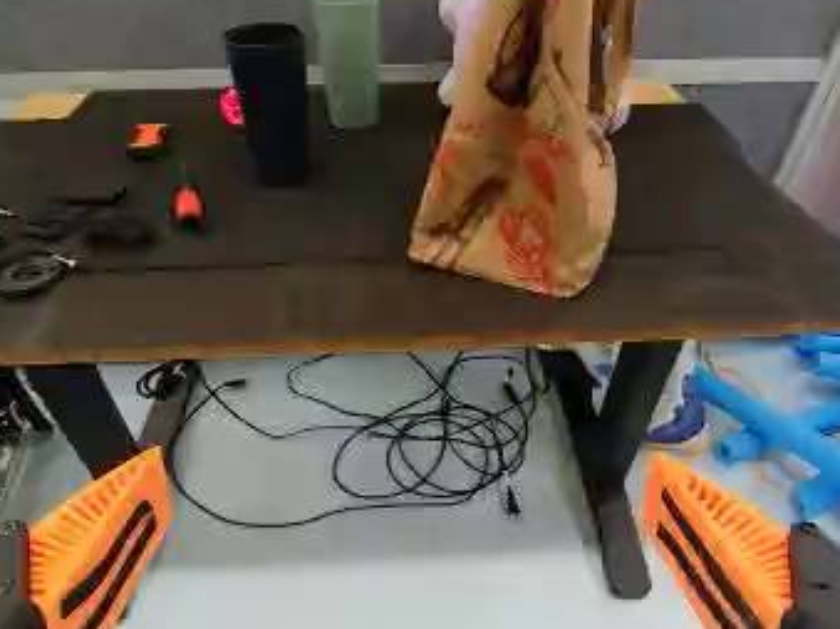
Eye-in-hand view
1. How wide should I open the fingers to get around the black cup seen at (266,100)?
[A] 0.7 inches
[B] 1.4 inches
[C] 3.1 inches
[C]
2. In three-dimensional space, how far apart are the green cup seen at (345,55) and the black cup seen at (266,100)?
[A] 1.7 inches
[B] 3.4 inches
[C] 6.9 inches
[C]
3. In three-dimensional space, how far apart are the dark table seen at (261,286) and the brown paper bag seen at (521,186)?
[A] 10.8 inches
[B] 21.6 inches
[A]
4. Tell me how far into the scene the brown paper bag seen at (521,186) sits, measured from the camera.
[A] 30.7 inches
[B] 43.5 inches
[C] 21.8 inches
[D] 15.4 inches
[C]
